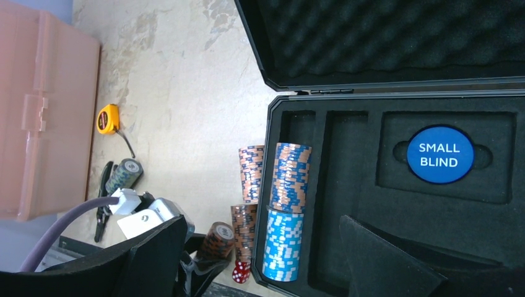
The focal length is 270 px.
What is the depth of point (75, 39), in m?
0.578
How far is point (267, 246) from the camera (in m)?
0.274
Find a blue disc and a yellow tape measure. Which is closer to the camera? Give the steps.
Blue disc: at (440, 154), depth ~ 22.6 cm
Yellow tape measure: at (108, 120), depth ~ 55.2 cm
Comparison: 22.6 < 55.2
Closer: blue disc
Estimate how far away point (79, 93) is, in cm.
58.8
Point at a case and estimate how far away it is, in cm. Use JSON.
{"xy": [334, 47], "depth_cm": 25.1}
